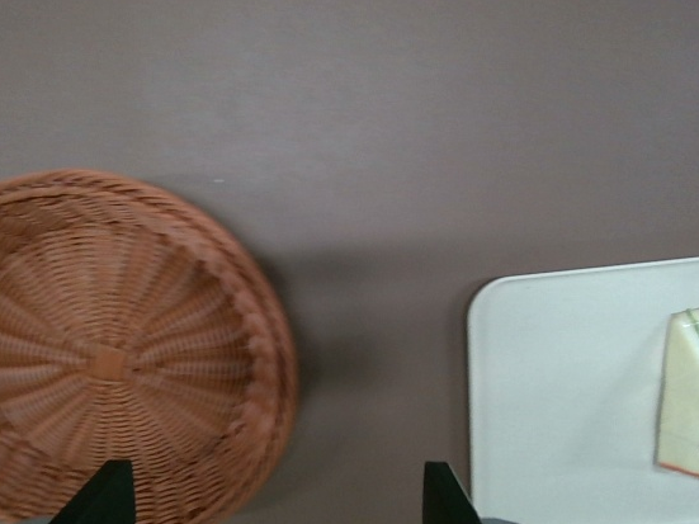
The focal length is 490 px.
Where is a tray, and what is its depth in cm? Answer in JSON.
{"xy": [557, 405], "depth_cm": 42.5}
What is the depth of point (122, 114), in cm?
36.1
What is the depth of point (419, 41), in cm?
35.5
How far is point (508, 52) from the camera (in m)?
0.36
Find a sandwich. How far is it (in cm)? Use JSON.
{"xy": [690, 392], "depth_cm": 40.1}
